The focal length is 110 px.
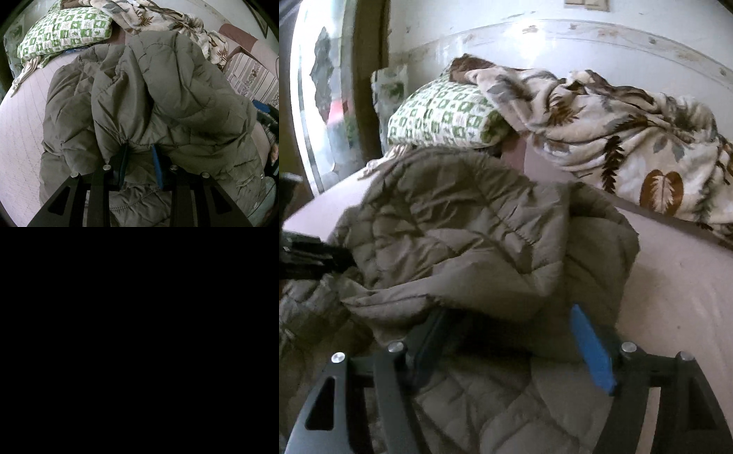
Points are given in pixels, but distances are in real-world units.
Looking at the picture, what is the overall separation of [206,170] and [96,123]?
0.133 meters

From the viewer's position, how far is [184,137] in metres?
0.108

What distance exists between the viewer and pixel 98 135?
10.6 centimetres

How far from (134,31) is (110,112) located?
440mm

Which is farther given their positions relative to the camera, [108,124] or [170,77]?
[108,124]

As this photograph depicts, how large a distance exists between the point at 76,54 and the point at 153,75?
0.468 meters

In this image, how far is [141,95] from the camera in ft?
0.343

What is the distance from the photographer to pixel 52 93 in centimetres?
14.6

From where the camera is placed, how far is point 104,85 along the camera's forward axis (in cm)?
11.3

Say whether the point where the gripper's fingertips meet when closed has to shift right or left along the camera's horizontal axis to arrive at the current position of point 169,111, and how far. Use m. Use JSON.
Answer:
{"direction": "right", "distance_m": 0.028}

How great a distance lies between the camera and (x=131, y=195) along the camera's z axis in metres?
0.103

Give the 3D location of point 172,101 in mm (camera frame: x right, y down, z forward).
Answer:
(29, -15, 88)

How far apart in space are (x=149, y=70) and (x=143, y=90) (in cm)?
2.2

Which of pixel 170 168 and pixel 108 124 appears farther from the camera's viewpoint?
pixel 108 124

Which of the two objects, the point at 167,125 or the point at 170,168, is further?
the point at 167,125

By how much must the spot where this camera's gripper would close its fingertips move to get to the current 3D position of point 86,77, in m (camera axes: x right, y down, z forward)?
(-0.099, -0.115, 0.043)

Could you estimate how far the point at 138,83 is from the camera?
105 millimetres

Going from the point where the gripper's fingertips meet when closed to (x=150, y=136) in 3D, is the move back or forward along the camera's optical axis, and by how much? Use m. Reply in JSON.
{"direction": "back", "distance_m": 0.021}

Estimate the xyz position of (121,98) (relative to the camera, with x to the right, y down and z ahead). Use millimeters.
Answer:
(-18, -22, 109)

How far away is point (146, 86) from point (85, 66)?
0.526ft

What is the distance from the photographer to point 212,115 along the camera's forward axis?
0.272 ft

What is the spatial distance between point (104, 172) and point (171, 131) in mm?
78

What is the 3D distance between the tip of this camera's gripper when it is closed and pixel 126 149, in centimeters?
3.1

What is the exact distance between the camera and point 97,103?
0.346ft

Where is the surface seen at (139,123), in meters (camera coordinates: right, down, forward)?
(0.001, 0.003, 0.106)
